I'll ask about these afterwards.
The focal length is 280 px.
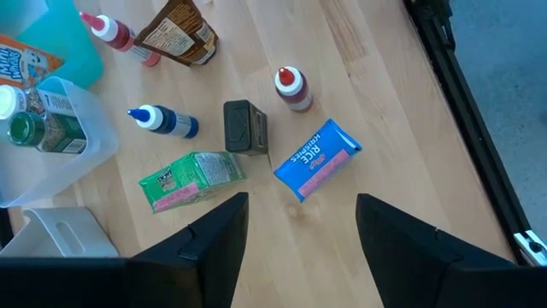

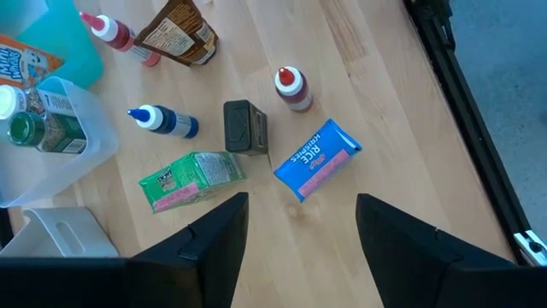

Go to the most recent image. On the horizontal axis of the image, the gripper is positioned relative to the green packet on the right.
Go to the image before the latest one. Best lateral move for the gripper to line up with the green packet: left.
